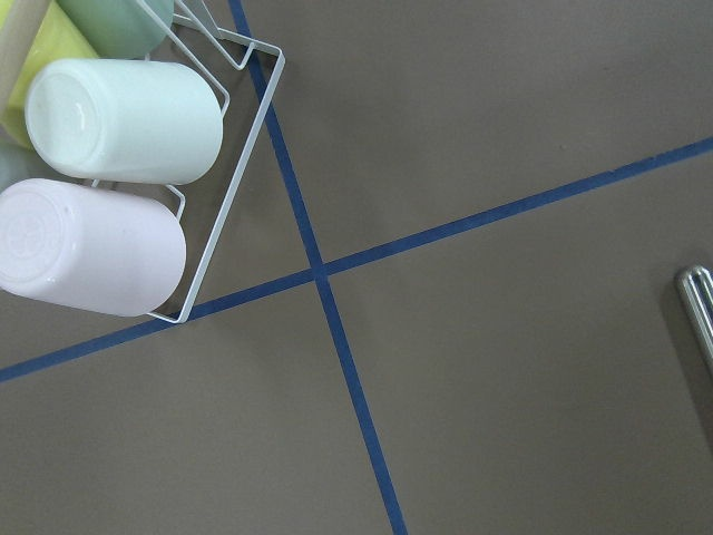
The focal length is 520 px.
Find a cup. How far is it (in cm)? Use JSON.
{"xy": [82, 247], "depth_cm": 24.7}
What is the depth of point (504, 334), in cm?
38.5
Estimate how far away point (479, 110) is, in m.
0.400
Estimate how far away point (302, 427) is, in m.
0.388
